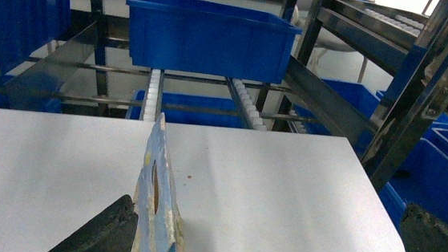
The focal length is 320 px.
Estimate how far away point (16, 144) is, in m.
0.415
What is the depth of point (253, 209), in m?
0.414
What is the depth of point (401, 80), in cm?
54.8
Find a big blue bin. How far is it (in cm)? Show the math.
Pixel: (178, 33)
Opposite edges: (130, 26), (290, 52)
Size in pixels = √((290 - 130)² + (52 - 26)²) = 162 px
True size ≈ 44.6 cm
Distance from the camera = focal length × true size / size in pixels = 320 × 44.6 / 162 = 88.1 cm
